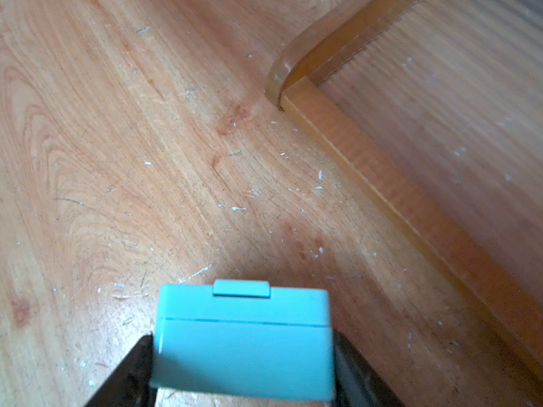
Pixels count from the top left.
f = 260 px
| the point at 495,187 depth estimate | 6.4 inches. |
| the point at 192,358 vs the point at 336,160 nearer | The point at 192,358. |
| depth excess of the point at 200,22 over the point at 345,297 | 1.8 inches. |
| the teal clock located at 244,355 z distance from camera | 3.4 inches. |
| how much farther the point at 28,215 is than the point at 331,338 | 2.6 inches. |
